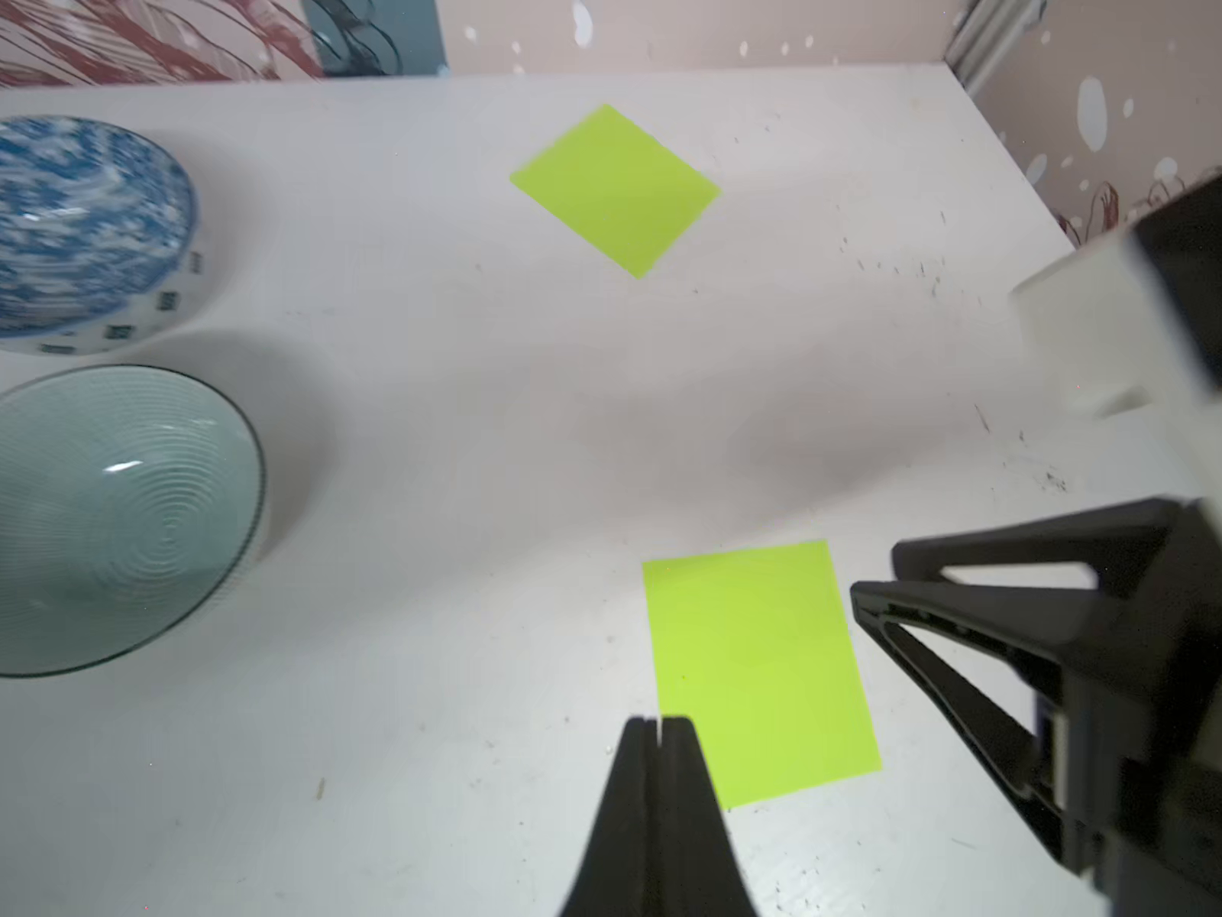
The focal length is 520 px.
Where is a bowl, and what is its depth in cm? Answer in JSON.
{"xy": [104, 472], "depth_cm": 21.9}
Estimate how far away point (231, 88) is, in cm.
34.5
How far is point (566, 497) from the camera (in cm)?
29.2
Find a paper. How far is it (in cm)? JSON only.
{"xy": [750, 635], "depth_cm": 28.7}
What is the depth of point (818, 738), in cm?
27.5
